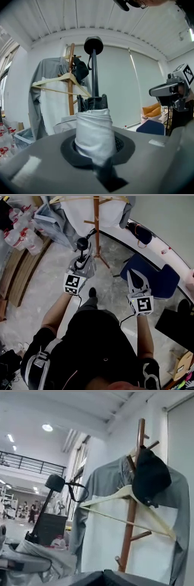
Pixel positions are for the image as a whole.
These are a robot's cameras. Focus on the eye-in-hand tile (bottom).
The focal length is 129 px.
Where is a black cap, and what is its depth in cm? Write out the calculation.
Location: (154, 478)
Edges: (136, 466), (162, 492)
Apparent size = sqrt((162 - 136)^2 + (492 - 466)^2) = 37 px
Physical size ≈ 13.6 cm
Depth = focal length * physical size / apparent size = 129 * 13.6 / 37 = 47.4 cm
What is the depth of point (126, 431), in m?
1.675
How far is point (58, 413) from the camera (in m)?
1.806
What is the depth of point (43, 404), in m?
1.691
